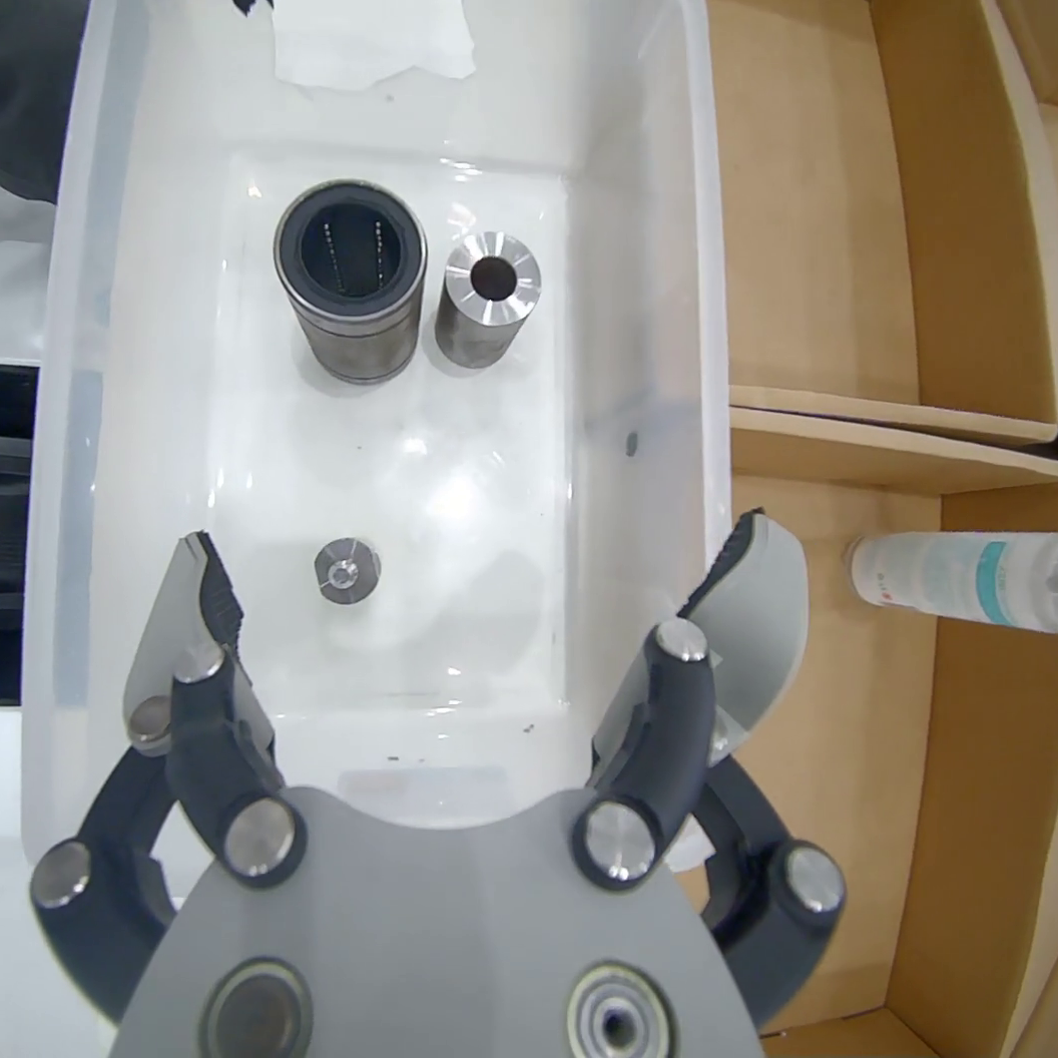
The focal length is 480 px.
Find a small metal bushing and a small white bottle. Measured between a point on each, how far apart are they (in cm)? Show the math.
Small metal bushing: at (346, 575), depth: about 17.3 cm
Small white bottle: at (959, 583), depth: about 19.0 cm
Difference across the image: about 25.6 cm
Depth difference = 19.0 - 17.3 = 1.7 cm
Straight-line distance = sqrt(difference across the image^2 + depth difference^2) = sqrt(25.6^2 + 1.7^2) = 25.7 cm
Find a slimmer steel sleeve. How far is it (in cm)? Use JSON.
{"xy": [490, 302], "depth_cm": 18.3}
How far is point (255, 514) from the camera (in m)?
0.22
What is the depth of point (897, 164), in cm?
26.4
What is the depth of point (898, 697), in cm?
25.1
